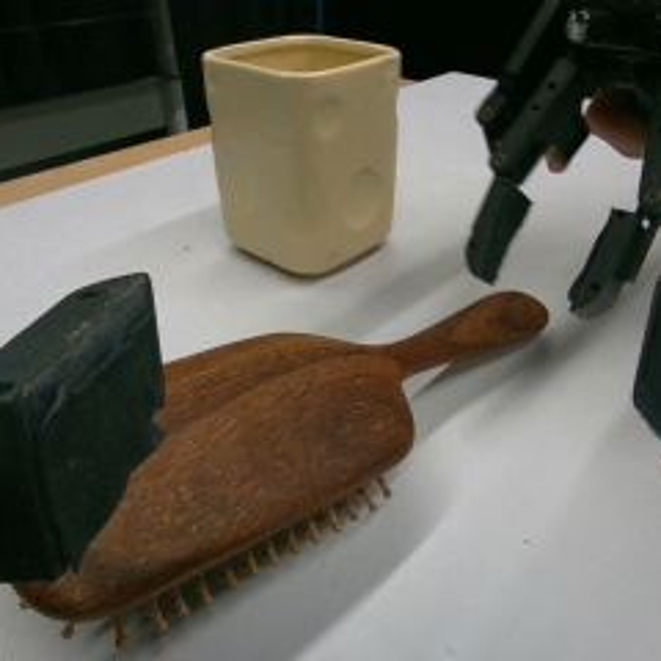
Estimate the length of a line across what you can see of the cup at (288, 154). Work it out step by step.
True size ≈ 9.6 cm
Edges: (216, 154), (395, 154)
Size in pixels = 395 - 216 = 179 px
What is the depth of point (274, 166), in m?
0.298
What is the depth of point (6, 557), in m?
0.072
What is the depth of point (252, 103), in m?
0.286
